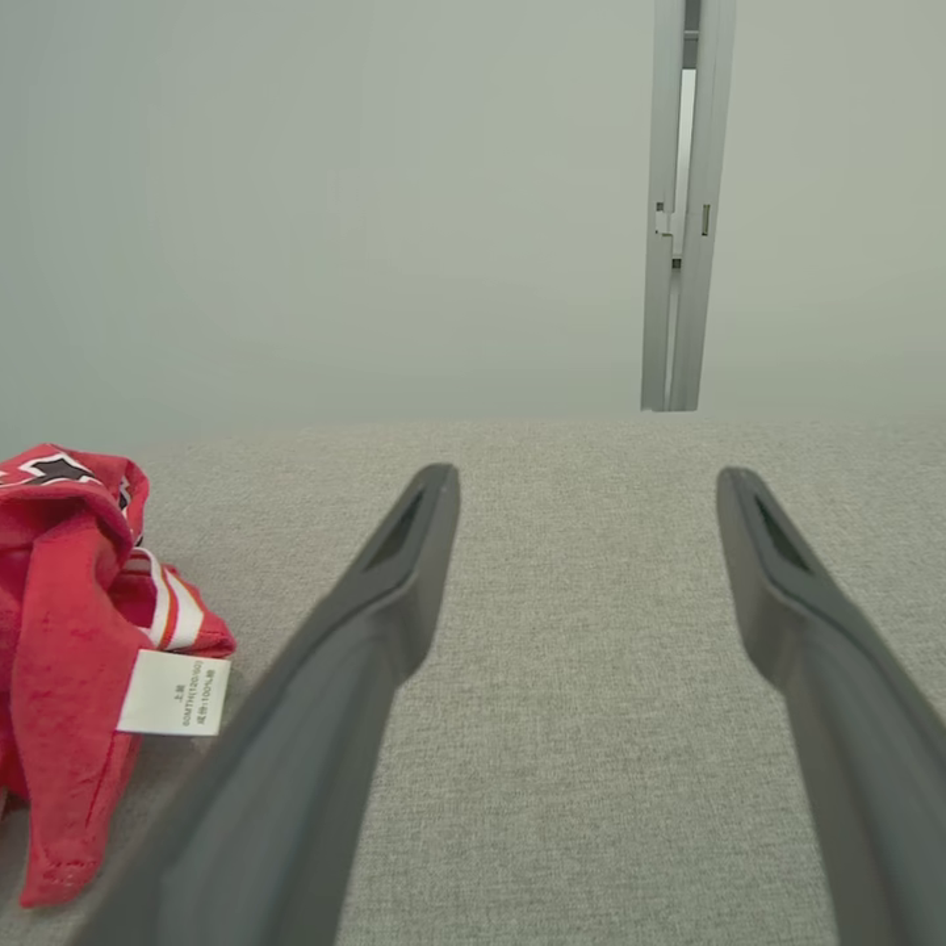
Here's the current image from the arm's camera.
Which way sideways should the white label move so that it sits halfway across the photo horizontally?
Right.
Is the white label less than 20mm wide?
No.
